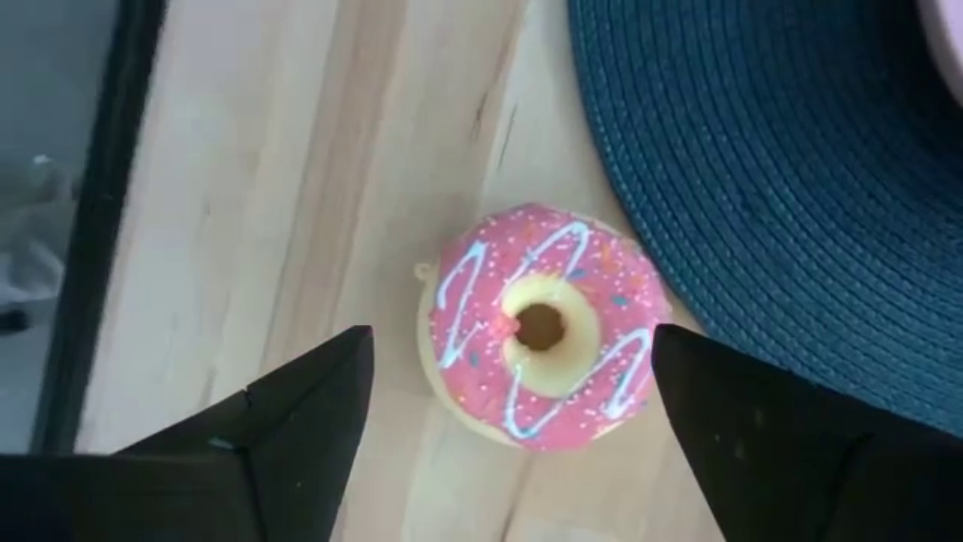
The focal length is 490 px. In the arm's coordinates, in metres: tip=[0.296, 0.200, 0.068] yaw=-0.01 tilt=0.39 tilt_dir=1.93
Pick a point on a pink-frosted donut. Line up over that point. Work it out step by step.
Pink-frosted donut: pixel (537, 327)
Going straight down, the gripper lands at: (536, 323)
Gap right in the image ≈ 0.001 m
Gap up in the image ≈ -0.002 m
Image right, in the arm's axes = (cos(yaw), sin(yaw)) = (cos(-0.01), sin(-0.01)) = (1.000, -0.010)
Image up, in the arm's axes = (-sin(yaw), cos(yaw)) = (0.010, 1.000)
Move = gap right × image right + gap up × image up = 0.001 × (1.000, -0.010) + (-0.002) × (0.010, 1.000) = (0.001, -0.002) m
Target = tip + move = (0.296, 0.200) + (0.001, -0.002) = (0.297, 0.198) m
Length of the move = √(0.001² + (-0.002)²) = 0.002 m
Lined up before moving (within 0.02 m)? 0.002 < 0.02, so yes
